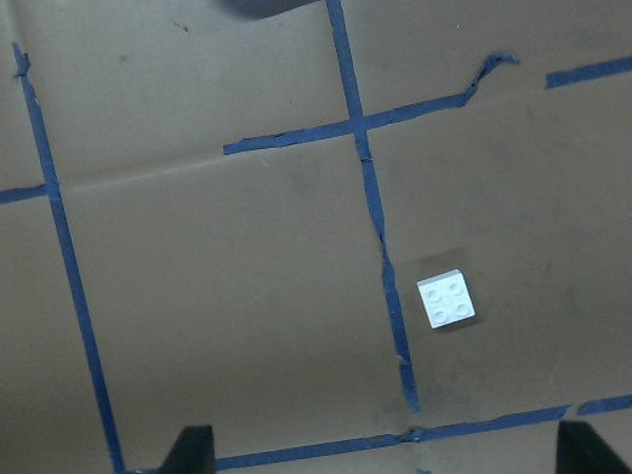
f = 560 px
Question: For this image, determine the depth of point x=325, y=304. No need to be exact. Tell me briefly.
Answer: Close to 42 centimetres.

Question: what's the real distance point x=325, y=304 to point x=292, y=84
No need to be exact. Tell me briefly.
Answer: roughly 16 centimetres

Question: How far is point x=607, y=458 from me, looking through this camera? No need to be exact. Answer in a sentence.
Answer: The camera is 12 centimetres from point x=607, y=458.

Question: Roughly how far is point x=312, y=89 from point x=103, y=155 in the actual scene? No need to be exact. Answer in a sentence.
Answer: I'd say 17 centimetres.

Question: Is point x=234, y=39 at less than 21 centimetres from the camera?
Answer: no

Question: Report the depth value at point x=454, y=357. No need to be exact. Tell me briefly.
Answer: Maybe 41 centimetres.

